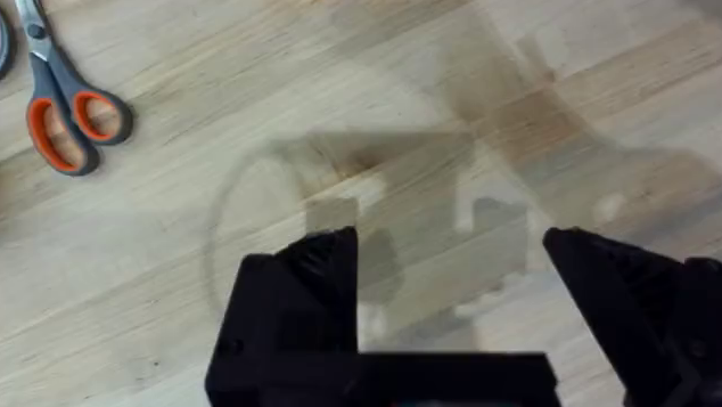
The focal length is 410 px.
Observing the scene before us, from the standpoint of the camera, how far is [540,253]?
0.358 meters

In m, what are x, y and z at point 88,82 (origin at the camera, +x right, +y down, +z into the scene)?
(-0.229, -0.102, 0.348)

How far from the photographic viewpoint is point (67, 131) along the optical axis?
33.8 centimetres

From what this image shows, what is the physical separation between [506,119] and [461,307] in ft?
0.543

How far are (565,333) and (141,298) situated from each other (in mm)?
369

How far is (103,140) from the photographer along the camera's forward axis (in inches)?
13.36

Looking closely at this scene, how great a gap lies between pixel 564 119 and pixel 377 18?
0.588 feet

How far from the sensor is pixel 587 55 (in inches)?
13.86

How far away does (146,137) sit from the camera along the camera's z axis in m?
0.351

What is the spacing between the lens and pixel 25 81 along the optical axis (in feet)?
1.141

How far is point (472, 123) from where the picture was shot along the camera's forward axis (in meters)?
0.353

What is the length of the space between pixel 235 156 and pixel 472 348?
26.4cm

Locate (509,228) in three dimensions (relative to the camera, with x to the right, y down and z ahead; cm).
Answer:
(12.8, 2.2, 35.8)

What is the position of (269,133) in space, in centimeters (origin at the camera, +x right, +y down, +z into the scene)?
(-7.8, -5.9, 35.2)

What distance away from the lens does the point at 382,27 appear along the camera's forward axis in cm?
34.9

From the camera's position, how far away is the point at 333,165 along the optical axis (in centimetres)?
35.3

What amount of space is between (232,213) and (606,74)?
33.8 centimetres

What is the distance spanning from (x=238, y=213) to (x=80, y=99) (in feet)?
0.516
